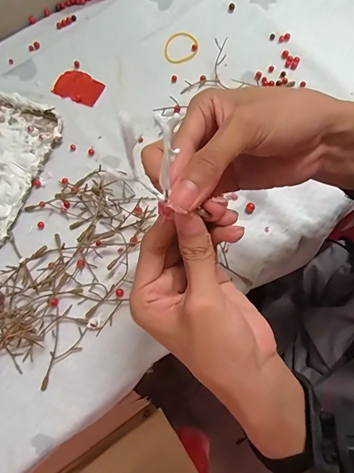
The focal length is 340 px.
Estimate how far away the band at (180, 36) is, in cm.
45.4
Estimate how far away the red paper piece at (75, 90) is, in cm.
43.8
